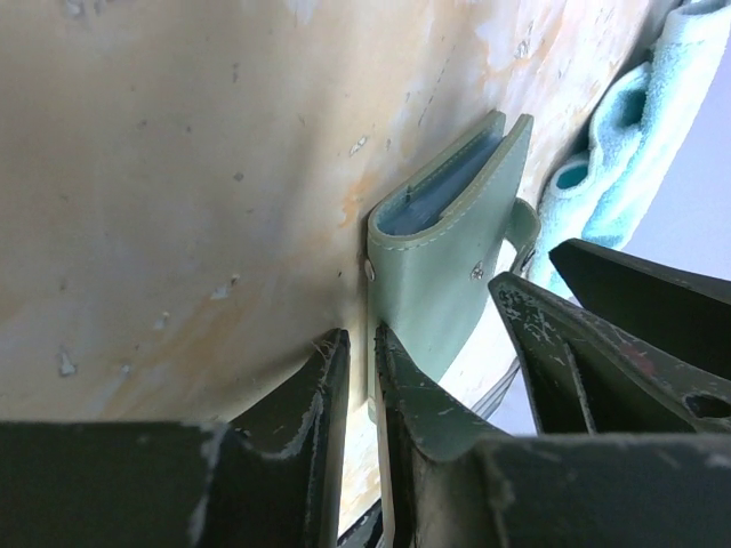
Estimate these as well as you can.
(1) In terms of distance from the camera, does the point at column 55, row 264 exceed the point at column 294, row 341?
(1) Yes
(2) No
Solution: 2
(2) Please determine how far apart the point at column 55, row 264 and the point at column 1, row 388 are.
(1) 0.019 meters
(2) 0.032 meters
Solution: 1
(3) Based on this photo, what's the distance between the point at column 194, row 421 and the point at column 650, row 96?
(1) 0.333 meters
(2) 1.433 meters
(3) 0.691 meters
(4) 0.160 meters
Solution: 1
